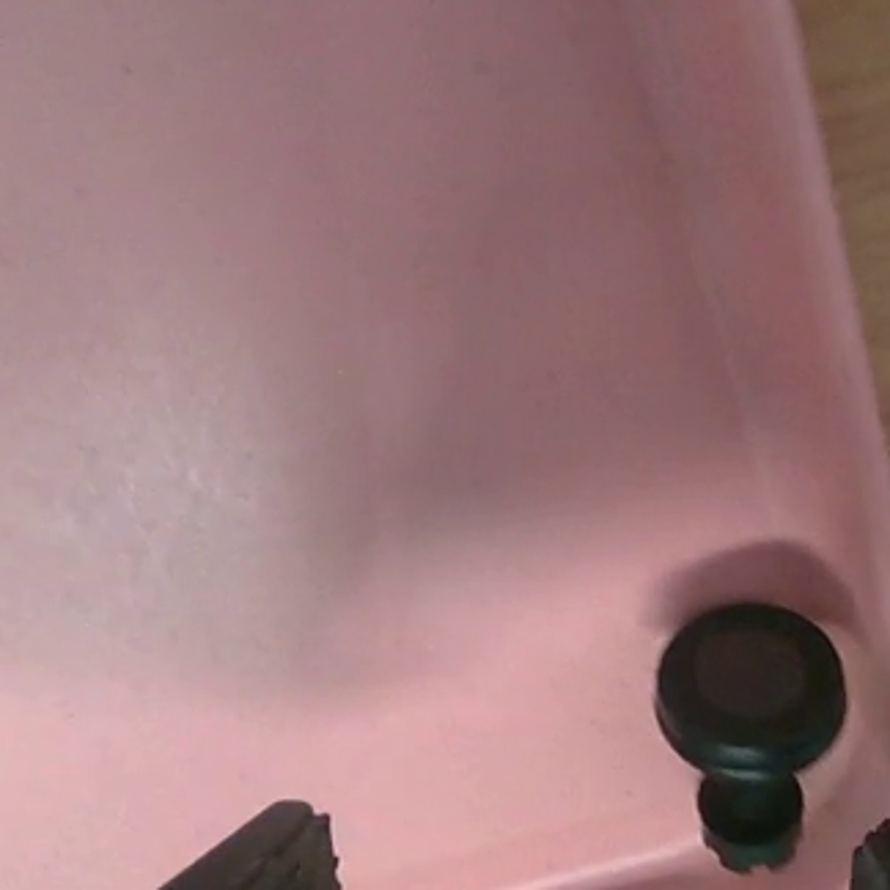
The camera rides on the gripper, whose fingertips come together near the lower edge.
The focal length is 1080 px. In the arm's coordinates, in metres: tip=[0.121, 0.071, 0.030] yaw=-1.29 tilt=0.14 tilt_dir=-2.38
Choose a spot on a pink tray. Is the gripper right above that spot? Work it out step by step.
Pink tray: at (281, 303)
Going straight down, the gripper lands at: (593, 716)
Gap right in the image ≈ -0.025 m
Gap up in the image ≈ 0.047 m
Image right, in the arm's axes = (cos(yaw), sin(yaw)) = (cos(-1.29), sin(-1.29)) = (0.277, -0.961)
Image up, in the arm's axes = (-sin(yaw), cos(yaw)) = (0.961, 0.277)
Move = gap right × image right + gap up × image up = -0.025 × (0.277, -0.961) + 0.047 × (0.961, 0.277) = (0.038, 0.037) m
Goal = tip + move = (0.121, 0.071) + (0.038, 0.037) = (0.159, 0.108) m
Length of the move = √(0.038² + 0.037²) = 0.053 m
Lined up (within 0.02 m)? 0.053 ≥ 0.02, so no
